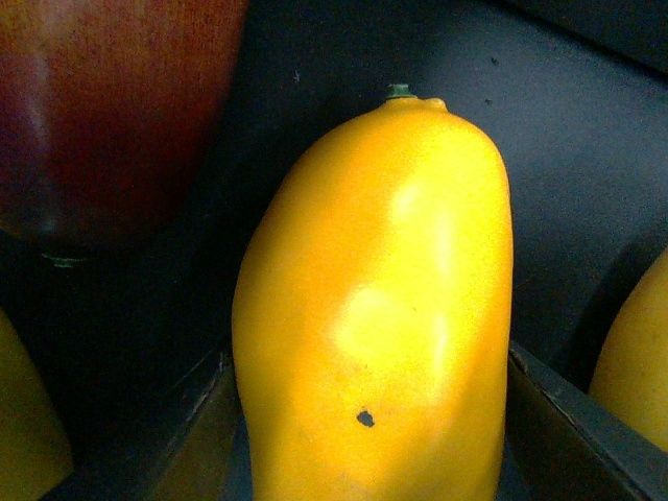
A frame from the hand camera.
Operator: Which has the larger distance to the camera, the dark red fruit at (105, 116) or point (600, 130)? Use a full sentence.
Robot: Ranking the dark red fruit at (105, 116) and point (600, 130) by depth, the farther comes out as point (600, 130).
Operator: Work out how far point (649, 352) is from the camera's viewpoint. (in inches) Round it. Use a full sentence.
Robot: The estimated depth of point (649, 352) from the camera is 3 inches.
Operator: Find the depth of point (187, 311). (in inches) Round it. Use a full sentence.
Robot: Seen from the camera, point (187, 311) lies at a depth of 5 inches.
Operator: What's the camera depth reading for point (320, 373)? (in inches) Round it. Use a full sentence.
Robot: Point (320, 373) appears at a camera distance of 3 inches.
